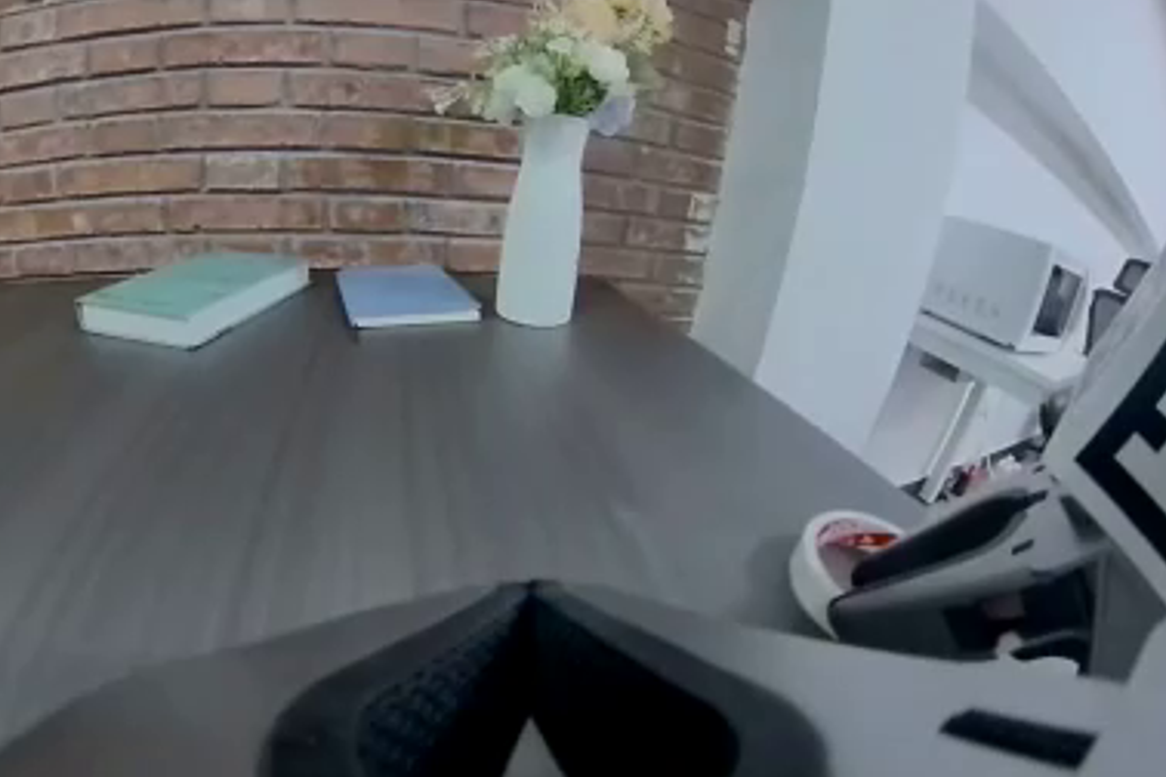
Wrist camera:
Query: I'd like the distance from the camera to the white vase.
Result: 50.0 cm
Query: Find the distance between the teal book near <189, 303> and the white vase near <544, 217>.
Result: 38.5 cm
